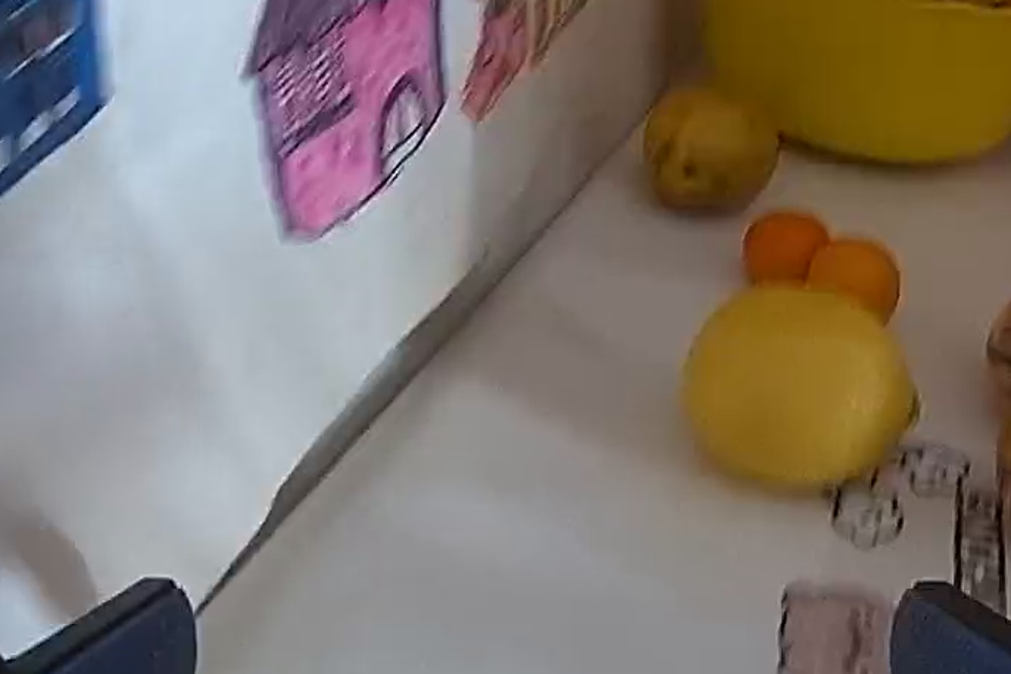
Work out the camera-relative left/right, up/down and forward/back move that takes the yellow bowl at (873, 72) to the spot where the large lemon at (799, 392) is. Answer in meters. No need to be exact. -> left 0.08 m; down 0.13 m; back 0.18 m
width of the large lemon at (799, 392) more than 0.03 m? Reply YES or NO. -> YES
